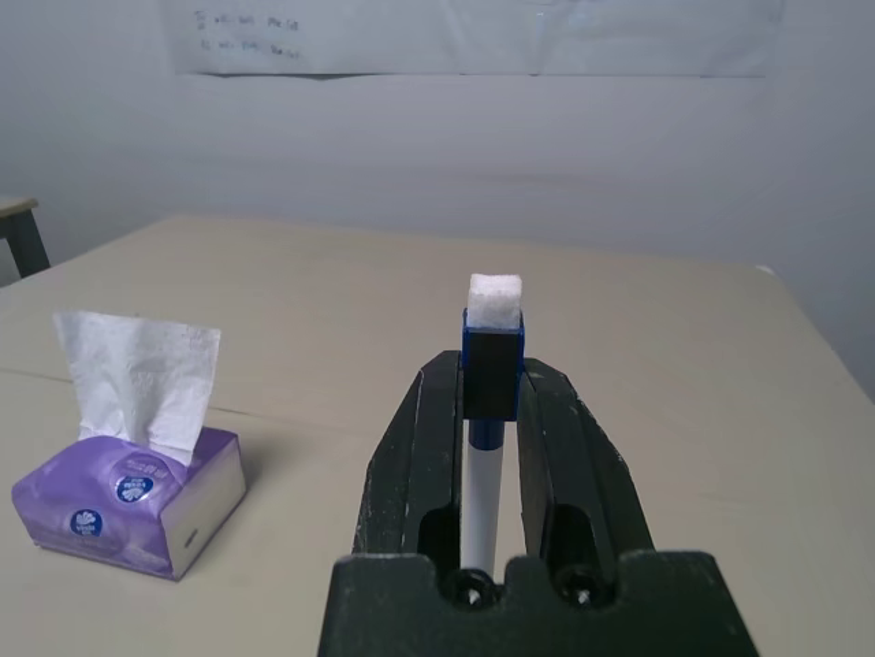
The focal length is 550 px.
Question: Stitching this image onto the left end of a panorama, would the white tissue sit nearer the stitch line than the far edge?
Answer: no

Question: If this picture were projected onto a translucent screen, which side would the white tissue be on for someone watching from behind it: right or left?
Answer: right

